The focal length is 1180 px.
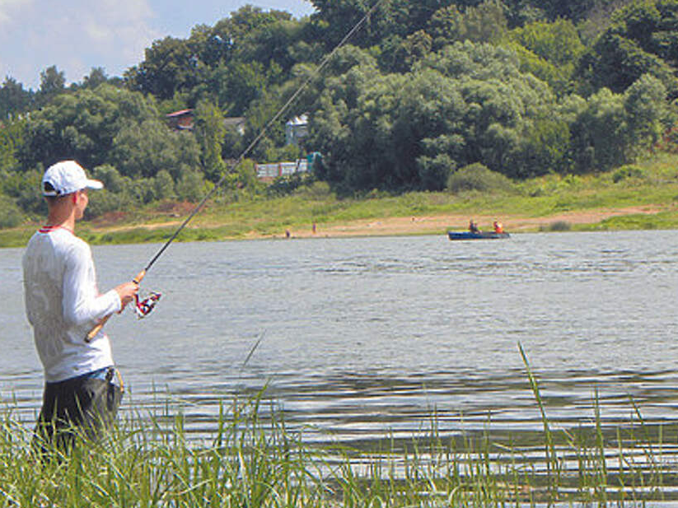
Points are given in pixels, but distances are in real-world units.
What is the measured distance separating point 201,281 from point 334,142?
3645cm

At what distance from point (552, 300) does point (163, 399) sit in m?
13.2

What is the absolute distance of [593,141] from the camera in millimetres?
60672

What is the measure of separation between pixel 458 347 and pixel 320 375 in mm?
3158

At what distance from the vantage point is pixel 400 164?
65470 millimetres

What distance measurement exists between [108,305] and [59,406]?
2.08 ft

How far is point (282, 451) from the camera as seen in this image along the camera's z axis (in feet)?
18.7

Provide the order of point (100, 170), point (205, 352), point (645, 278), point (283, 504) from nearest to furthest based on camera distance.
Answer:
point (283, 504), point (205, 352), point (645, 278), point (100, 170)

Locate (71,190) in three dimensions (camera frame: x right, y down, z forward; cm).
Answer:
(-129, -31, 566)

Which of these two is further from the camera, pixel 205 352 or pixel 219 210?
pixel 219 210

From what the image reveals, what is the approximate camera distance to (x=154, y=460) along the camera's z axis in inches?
231

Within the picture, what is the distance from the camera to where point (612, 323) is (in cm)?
1882

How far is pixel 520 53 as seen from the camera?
75362mm

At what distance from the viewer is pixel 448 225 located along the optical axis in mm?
55389

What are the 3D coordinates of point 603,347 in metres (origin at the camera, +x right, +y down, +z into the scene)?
(3.53, 1.25, 15.78)

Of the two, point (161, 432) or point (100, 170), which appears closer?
point (161, 432)

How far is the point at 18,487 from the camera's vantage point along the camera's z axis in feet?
17.1

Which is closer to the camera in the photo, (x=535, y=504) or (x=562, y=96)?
(x=535, y=504)

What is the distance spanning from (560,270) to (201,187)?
47.4 metres

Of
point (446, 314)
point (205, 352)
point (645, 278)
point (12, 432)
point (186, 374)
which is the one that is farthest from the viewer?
point (645, 278)

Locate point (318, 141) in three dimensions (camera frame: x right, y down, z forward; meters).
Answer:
(-1.24, -6.77, 70.64)

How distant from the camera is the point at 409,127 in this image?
6515 cm

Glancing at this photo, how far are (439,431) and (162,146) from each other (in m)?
72.0
